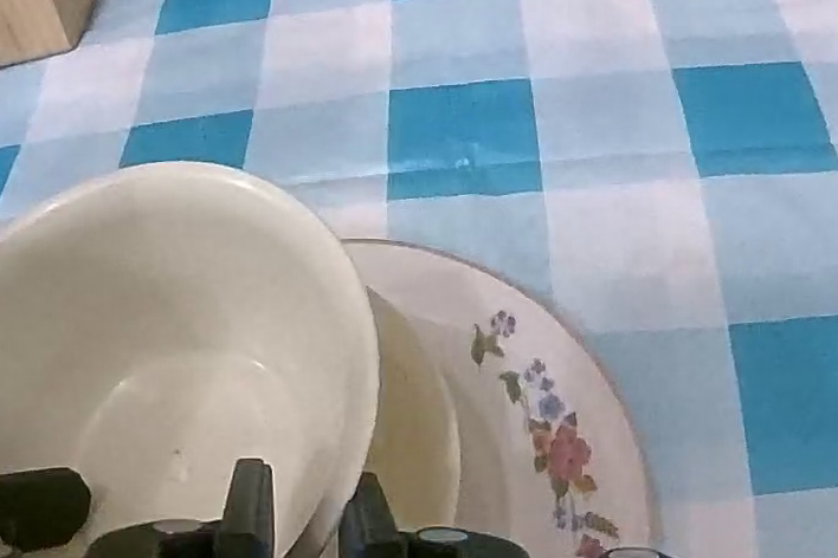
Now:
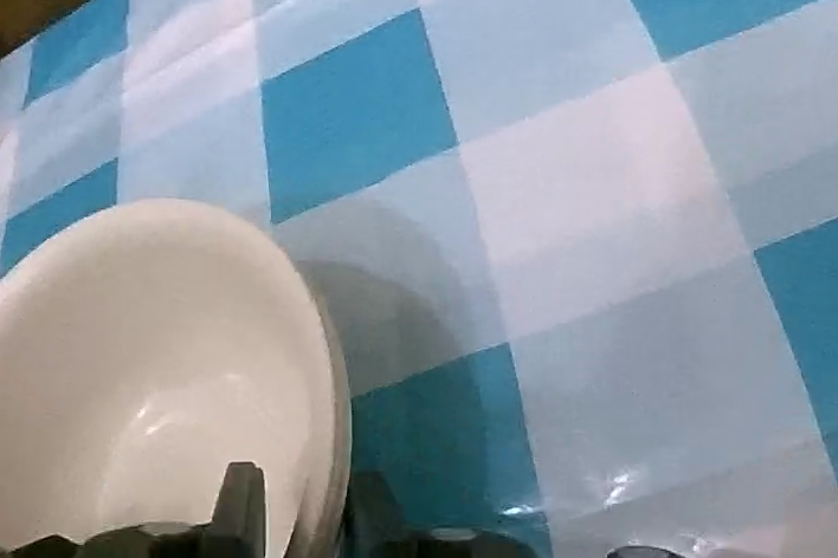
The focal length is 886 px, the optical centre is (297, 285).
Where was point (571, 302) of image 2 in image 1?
[566, 68]
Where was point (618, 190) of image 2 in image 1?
[602, 27]
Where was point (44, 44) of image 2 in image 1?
out of view
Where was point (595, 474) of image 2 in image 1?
[567, 144]
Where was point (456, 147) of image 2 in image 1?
out of view
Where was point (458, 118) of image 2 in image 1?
out of view
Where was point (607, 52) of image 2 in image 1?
out of view
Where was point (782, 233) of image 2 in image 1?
[687, 65]
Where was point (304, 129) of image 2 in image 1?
out of view
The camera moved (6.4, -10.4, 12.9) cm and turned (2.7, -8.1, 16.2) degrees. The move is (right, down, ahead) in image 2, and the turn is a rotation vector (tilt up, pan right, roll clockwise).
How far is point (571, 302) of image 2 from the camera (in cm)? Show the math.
Match in image 1: (566, 68)
Lens distortion: too large to triangulate
Estimated depth ≈ 18.1 cm
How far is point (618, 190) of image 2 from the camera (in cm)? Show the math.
Match in image 1: (602, 27)
Lens distortion: too large to triangulate
Estimated depth ≈ 18.6 cm
